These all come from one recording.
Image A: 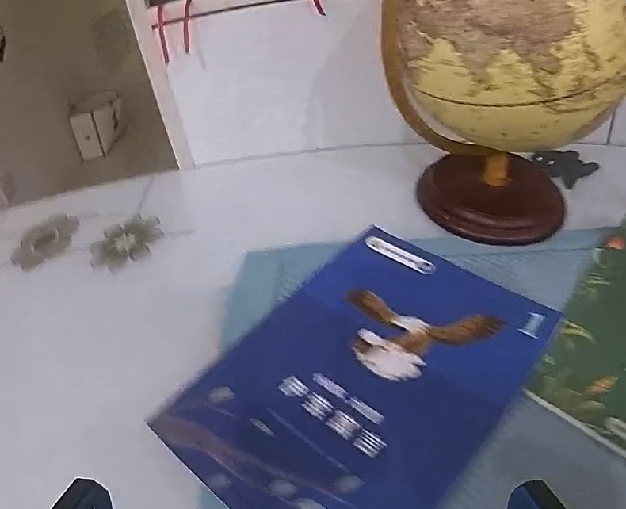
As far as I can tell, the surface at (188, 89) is 46 cm from the camera.
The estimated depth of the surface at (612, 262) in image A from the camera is 31 cm.
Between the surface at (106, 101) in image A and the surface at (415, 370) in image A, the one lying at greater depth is the surface at (106, 101) in image A.
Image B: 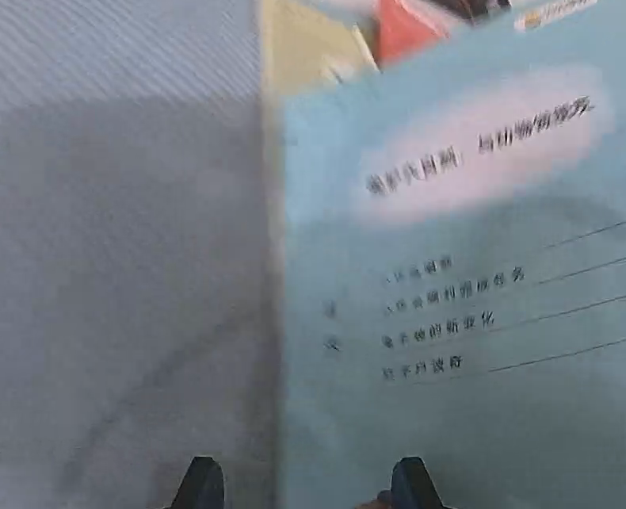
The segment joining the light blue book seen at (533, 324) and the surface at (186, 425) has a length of 11 cm.
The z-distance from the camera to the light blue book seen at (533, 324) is 11 cm.
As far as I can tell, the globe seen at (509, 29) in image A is 24 cm from the camera.
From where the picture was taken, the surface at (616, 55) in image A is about 24 cm away.
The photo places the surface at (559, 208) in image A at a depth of 38 cm.
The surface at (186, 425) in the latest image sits 14 cm from the camera.
